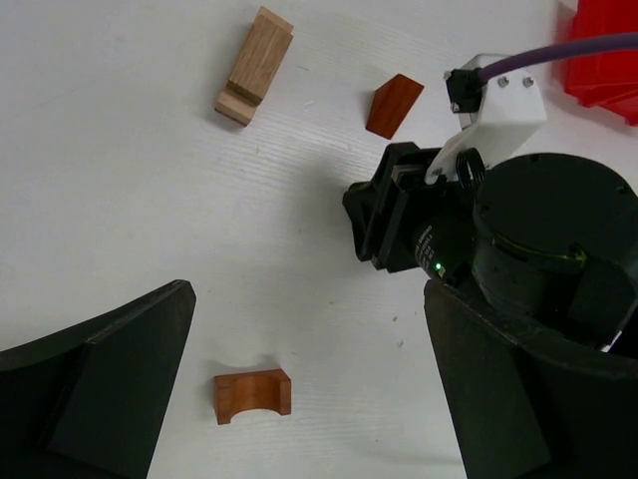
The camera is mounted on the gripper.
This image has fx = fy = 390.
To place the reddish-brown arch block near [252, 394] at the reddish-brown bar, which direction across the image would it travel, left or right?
right
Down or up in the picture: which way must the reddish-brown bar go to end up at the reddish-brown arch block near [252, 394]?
down
